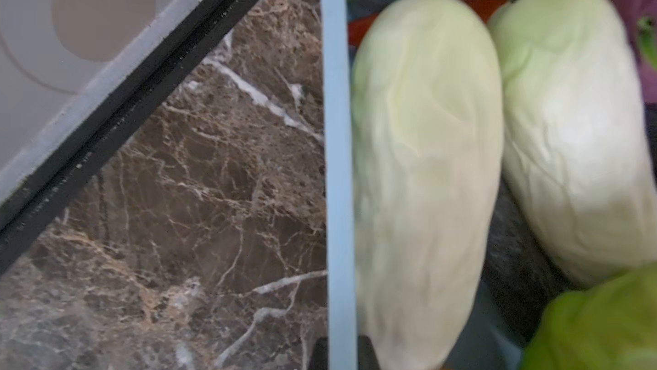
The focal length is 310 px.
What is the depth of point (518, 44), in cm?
9.7
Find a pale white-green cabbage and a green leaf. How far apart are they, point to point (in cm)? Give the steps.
Pale white-green cabbage: at (427, 84), depth ≈ 8.6 cm
Green leaf: at (646, 32), depth ≈ 9.8 cm
Gap in the image plane ≈ 7.6 cm
Depth gap = 9.8 − 8.6 = 1.2 cm
Total distance = √(gap in the image plane² + depth gap²) = √(7.6² + 1.2²) = 7.7 cm
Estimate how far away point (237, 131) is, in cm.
15.5
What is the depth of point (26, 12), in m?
0.143
